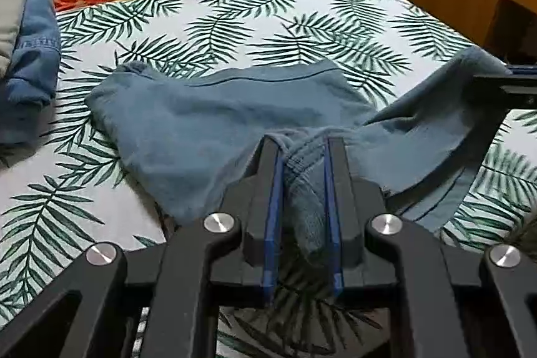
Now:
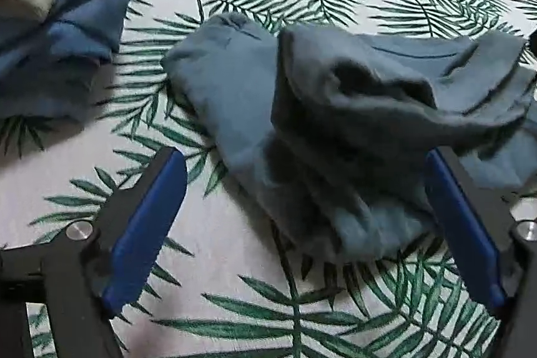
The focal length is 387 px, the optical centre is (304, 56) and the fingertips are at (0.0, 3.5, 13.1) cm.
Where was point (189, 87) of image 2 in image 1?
[103, 116]
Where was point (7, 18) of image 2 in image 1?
out of view
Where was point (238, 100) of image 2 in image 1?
[133, 123]
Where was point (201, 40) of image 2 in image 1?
[111, 84]
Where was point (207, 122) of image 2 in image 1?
[114, 139]
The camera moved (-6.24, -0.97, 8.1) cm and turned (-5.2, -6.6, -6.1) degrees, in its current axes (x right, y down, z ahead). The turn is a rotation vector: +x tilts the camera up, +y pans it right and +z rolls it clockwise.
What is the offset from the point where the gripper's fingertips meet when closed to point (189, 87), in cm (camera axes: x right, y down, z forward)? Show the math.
Same point in image 1: (103, 116)
Lens distortion: too large to triangulate
Depth ≈ 19.8 cm
Right of the camera ≈ -6.1 cm
Down from the camera ≈ 1.6 cm
Offset = (right, down, depth) - fingertips = (-6.1, 1.6, 19.8) - (0.0, 3.5, 13.1) = (-6.1, -1.9, 6.7) cm
Between the fingers? no
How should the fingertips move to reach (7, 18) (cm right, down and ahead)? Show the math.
Same point in image 1: out of view, so can't triangulate
Depth ≈ 14.2 cm
Right of the camera ≈ -14.0 cm
Down from the camera ≈ -1.8 cm
Offset = (right, down, depth) - fingertips = (-14.0, -1.8, 14.2) - (0.0, 3.5, 13.1) = (-14.0, -5.3, 1.1) cm
Between the fingers? no
